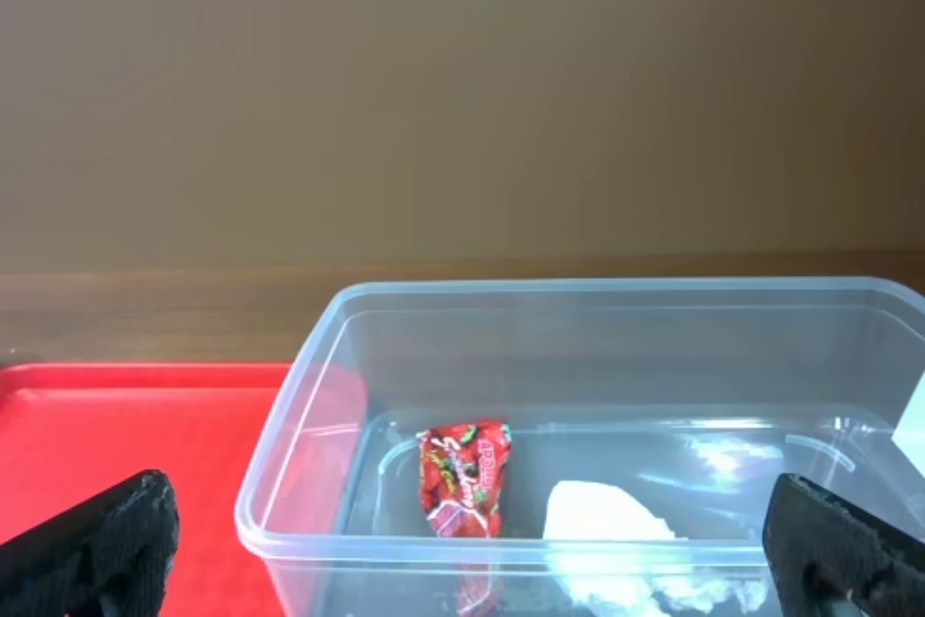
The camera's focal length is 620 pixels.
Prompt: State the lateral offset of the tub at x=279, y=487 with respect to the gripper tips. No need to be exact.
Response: Left 7 centimeters.

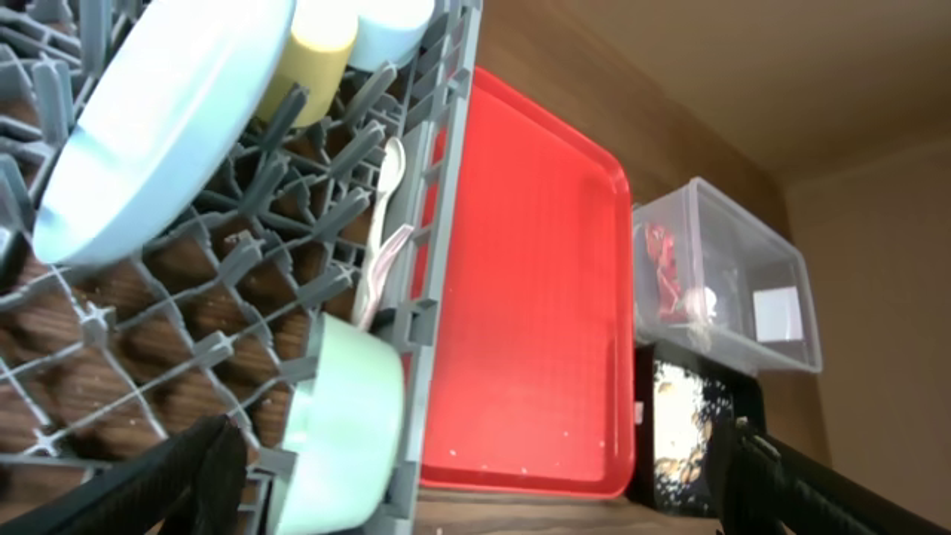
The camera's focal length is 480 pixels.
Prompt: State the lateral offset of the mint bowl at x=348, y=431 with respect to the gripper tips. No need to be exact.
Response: Left 6 centimeters.

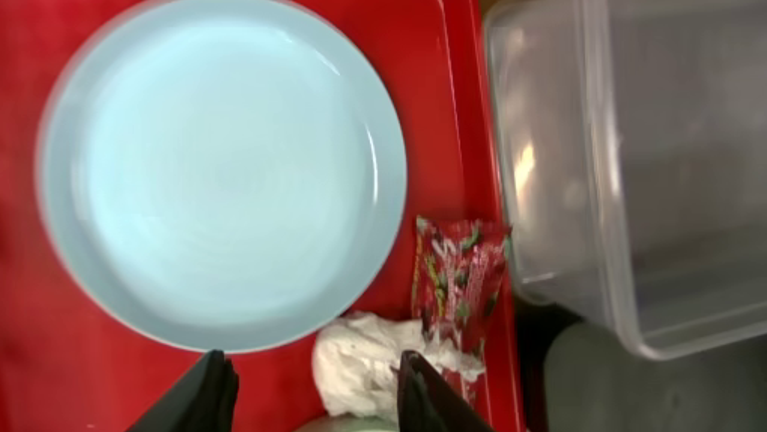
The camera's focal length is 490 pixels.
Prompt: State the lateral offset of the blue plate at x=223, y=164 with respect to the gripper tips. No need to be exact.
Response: Left 5 centimeters.

